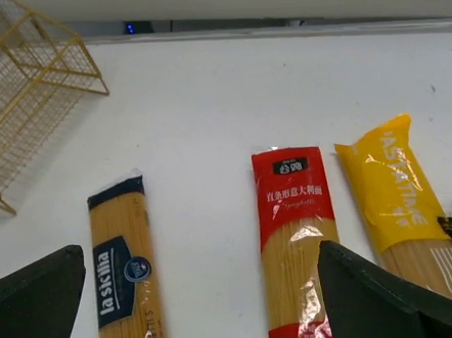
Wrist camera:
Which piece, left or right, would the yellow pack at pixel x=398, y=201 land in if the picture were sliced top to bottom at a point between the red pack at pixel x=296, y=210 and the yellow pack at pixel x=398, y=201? right
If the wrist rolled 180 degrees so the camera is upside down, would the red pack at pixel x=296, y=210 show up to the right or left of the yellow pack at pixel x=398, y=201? right
